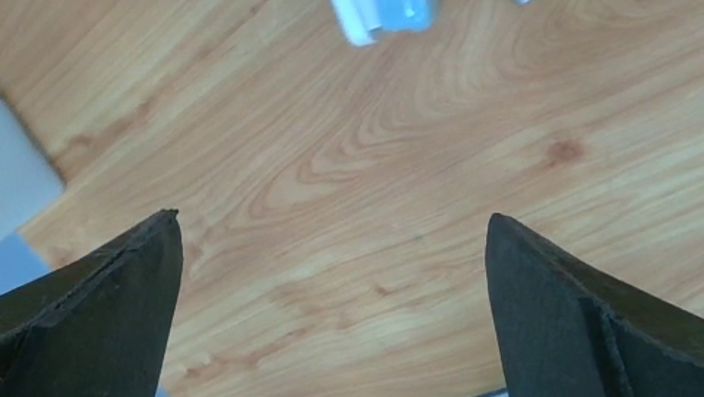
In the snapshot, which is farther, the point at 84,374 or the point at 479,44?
the point at 479,44

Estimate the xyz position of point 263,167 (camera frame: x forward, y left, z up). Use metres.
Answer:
(0.341, 0.048, 0.017)

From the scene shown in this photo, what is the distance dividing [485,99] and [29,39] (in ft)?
0.835

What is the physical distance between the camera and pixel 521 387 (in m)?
0.123

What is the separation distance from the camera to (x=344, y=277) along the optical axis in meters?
0.363

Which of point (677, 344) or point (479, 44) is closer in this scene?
point (677, 344)

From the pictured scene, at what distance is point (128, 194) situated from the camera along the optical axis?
0.383m

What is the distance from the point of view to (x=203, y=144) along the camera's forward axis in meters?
0.345

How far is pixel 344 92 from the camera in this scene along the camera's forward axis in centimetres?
30.2

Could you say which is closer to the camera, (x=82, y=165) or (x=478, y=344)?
(x=478, y=344)

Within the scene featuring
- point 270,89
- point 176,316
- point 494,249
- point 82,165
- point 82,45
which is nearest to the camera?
point 494,249

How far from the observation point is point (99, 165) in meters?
0.378

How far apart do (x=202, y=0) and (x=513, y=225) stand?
22.2cm

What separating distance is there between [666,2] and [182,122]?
0.241 meters

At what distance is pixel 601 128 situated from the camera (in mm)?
274

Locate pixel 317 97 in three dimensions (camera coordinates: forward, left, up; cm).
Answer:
(30.9, 1.7, 5.0)

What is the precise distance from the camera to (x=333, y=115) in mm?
311

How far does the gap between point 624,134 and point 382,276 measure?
0.149 m

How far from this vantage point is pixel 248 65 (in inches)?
12.24

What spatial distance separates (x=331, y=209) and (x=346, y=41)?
95 millimetres

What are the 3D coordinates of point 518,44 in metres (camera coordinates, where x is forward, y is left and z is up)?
(0.265, -0.071, 0.066)

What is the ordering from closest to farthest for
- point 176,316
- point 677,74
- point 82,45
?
1. point 677,74
2. point 82,45
3. point 176,316

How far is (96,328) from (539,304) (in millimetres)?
73
